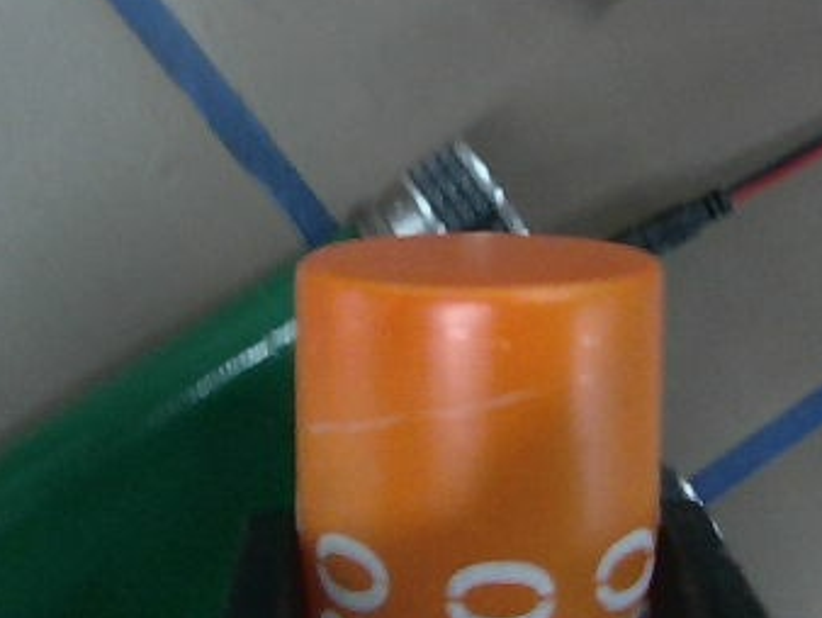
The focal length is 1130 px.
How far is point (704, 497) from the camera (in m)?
0.308
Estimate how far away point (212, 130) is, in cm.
27.7
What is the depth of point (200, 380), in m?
0.228
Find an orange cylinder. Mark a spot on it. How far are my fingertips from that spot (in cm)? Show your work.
Where the fingertips would meet: at (468, 569), depth ~ 16.0 cm
Orange cylinder: at (480, 368), depth ~ 12.8 cm
Forward = object depth - fingertip depth = 12.8 - 16.0 = -3.2 cm
Right of the fingertips ~ -0.1 cm
Down from the fingertips ~ -3.4 cm
Straight-line distance = sqrt(forward**2 + right**2 + down**2) = sqrt((-3.2)**2 + (-0.1)**2 + (-3.4)**2) = 4.7 cm
